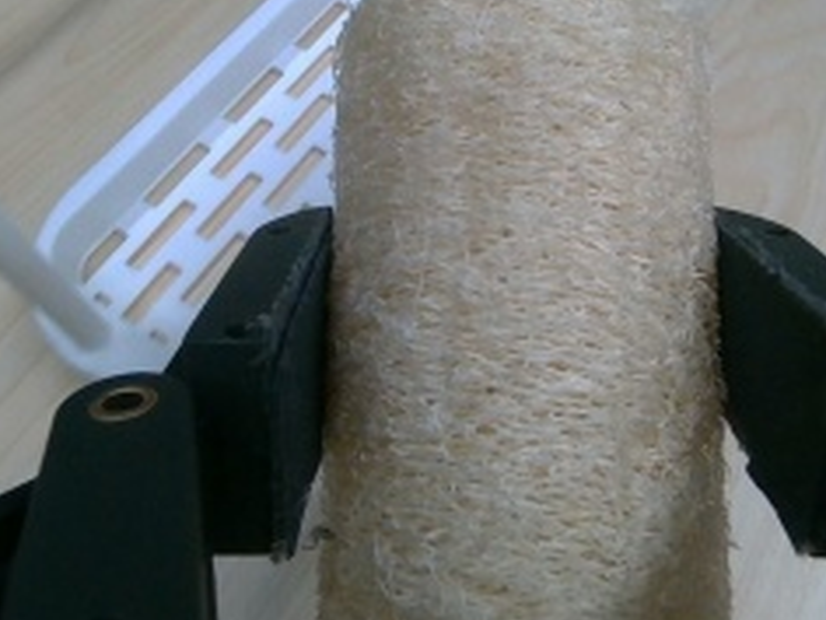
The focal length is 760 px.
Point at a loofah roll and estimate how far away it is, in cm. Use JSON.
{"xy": [526, 471], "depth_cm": 7.3}
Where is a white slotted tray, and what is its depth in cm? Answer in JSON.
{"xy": [218, 166], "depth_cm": 20.4}
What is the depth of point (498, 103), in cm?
8.3
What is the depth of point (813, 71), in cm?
22.7
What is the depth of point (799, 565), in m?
0.157
